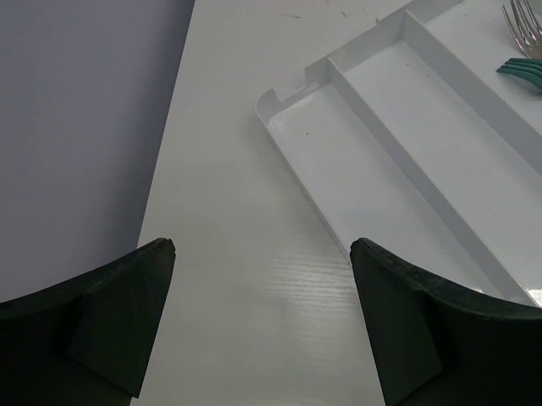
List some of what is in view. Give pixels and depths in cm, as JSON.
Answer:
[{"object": "tray", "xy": [296, 93], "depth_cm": 30.8}]

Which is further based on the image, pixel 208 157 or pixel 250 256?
pixel 208 157

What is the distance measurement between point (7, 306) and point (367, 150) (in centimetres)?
26.3

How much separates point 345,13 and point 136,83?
23.3cm

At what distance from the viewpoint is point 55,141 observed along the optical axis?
0.861ft

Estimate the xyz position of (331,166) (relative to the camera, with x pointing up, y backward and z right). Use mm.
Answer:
(36, -287, 50)

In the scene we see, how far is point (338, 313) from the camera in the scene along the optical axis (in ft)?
0.82

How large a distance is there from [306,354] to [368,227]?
108mm

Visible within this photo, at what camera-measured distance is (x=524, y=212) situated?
9.45 inches

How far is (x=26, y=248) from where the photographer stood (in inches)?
9.51

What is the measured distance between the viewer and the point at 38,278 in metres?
0.25

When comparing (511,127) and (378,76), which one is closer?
(511,127)

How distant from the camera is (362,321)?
0.798 feet

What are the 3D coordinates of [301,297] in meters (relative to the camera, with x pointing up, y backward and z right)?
(-0.070, -0.259, 0.022)

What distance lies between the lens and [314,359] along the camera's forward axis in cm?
24.2

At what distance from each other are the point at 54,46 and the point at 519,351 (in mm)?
331

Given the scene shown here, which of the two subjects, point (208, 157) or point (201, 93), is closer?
point (208, 157)

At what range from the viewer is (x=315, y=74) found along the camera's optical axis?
29.7 cm
